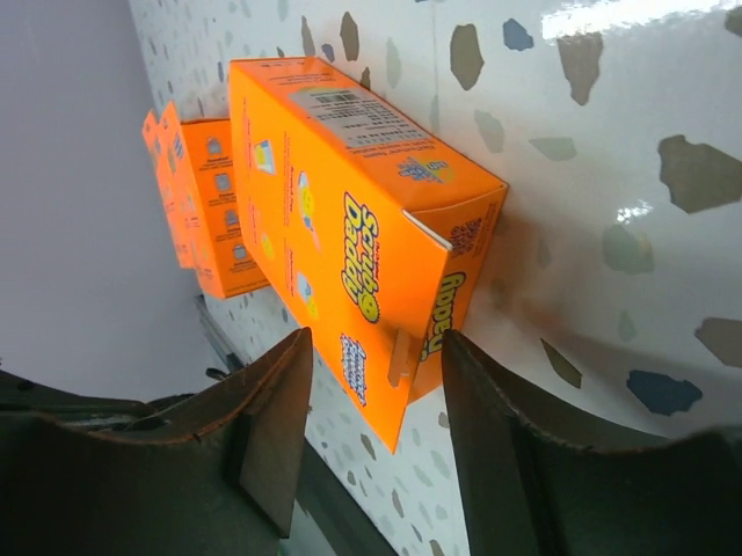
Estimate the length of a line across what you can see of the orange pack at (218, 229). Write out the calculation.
True size ≈ 13.1 cm
Edges: (193, 121), (234, 294)
Size in pixels = √((234 − 193)² + (294 − 121)²) = 178 px
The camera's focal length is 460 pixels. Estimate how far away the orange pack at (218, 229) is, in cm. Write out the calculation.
Distance from the camera = focal length × true size / size in pixels = 460 × 13.1 / 178 = 33.9 cm
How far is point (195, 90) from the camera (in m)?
0.42
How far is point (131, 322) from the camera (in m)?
0.73
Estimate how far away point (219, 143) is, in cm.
33.7
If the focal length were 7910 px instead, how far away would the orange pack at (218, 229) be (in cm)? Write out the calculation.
Distance from the camera = focal length × true size / size in pixels = 7910 × 13.1 / 178 = 582.1 cm
